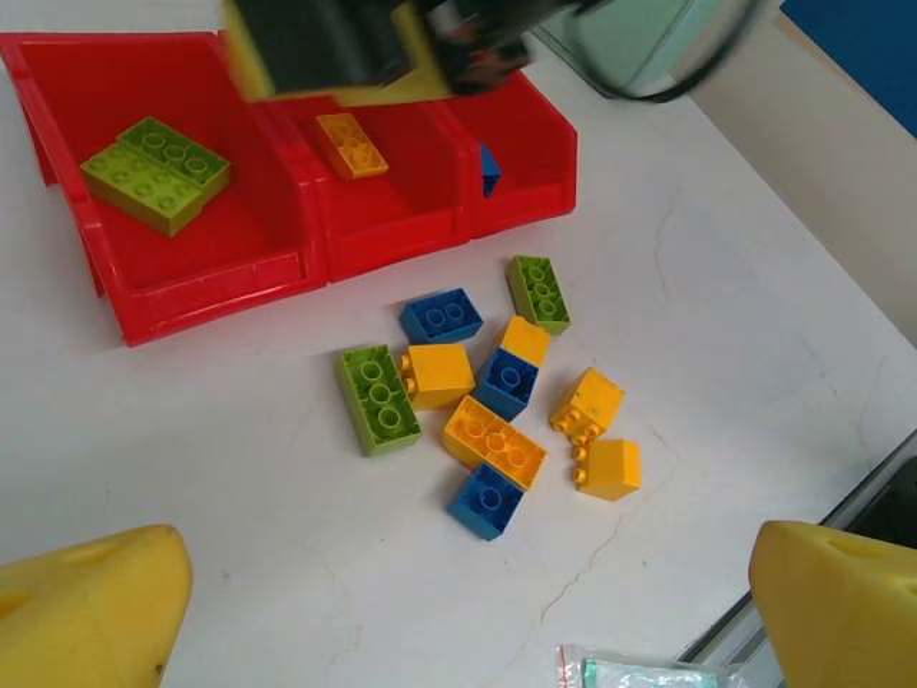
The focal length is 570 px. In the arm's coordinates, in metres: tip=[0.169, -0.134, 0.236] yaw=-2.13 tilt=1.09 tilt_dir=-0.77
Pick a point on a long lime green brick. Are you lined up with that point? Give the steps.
Long lime green brick: at (374, 390)
Where the gripper would land if lowered straight down: (295, 667)
Offset right in the picture ≈ 0.022 m
Offset up in the picture ≈ 0.146 m
Picture right, in the arm's axes = (cos(yaw), sin(yaw)) = (cos(-2.13), sin(-2.13)) = (-0.531, -0.848)
Picture up, in the arm's axes = (-sin(yaw), cos(yaw)) = (0.848, -0.531)
Move = offset right · picture right + offset up · picture up = 0.022 · (-0.531, -0.848) + 0.146 · (0.848, -0.531) = (0.112, -0.096) m
Target = tip + move = (0.169, -0.134) + (0.112, -0.096) = (0.281, -0.230) m
Length of the move = √(0.112² + (-0.096)²) = 0.148 m
Lined up (within 0.02 m)? 0.148 ≥ 0.02, so no
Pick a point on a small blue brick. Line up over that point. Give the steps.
Small blue brick: at (485, 505)
Where the gripper would land if lowered straight down: (295, 667)
Offset right in the picture ≈ 0.091 m
Offset up in the picture ≈ 0.083 m
Picture right, in the arm's axes = (cos(yaw), sin(yaw)) = (cos(-2.13), sin(-2.13)) = (-0.531, -0.848)
Picture up, in the arm's axes = (-sin(yaw), cos(yaw)) = (0.848, -0.531)
Move = offset right · picture right + offset up · picture up = 0.091 · (-0.531, -0.848) + 0.083 · (0.848, -0.531) = (0.022, -0.121) m
Target = tip + move = (0.169, -0.134) + (0.022, -0.121) = (0.191, -0.255) m
Length of the move = √(0.022² + (-0.121)²) = 0.123 m
Lined up before moving (within 0.02 m)? 0.123 ≥ 0.02, so no
